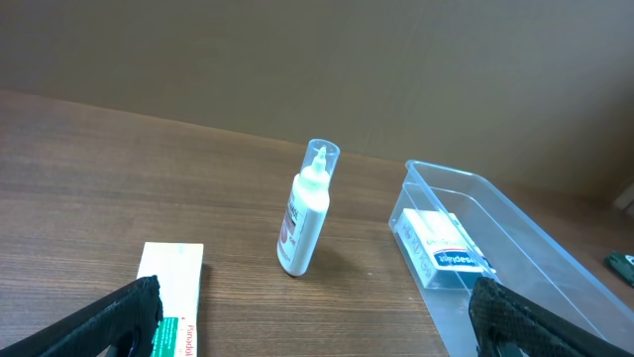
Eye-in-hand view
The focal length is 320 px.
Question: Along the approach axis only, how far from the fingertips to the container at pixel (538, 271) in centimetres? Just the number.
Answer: 20.3

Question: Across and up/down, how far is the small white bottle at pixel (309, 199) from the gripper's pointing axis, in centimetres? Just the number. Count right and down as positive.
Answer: [-0.7, 7.1]

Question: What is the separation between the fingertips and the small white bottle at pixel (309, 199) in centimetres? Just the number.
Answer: 19.4

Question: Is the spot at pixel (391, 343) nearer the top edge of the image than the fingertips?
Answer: no

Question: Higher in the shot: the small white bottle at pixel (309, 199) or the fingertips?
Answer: the small white bottle at pixel (309, 199)

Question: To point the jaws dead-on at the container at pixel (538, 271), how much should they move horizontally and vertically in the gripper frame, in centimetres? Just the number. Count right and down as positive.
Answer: [24.5, 17.5]

